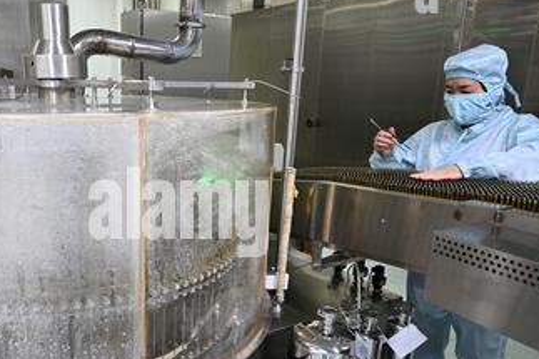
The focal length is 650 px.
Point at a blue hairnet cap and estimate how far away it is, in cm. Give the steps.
Position in the image: (483, 69)
Endpoints: (451, 55), (519, 99)
Apparent span = √((519 - 451)² + (99 - 55)²) = 81 px
Real span ≈ 27.7 cm
Distance from the camera = focal length × real span / apparent span = 650 × 27.7 / 81 = 222.3 cm
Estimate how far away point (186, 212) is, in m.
1.661
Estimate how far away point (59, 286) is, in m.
1.576
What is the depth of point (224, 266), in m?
1.820
